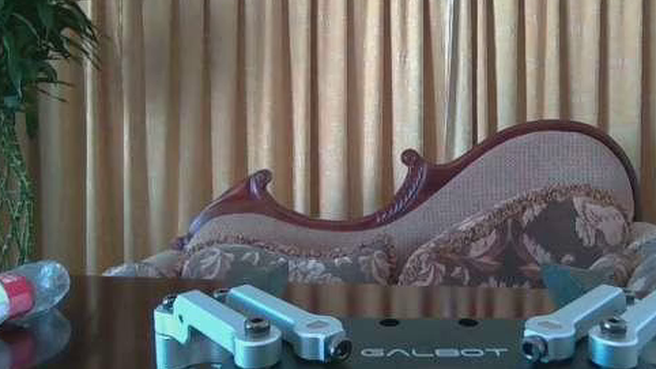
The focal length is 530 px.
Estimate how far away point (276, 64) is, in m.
2.552
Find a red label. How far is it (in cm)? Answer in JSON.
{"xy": [19, 289], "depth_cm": 60.4}
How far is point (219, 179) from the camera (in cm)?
261.2
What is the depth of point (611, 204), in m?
1.645
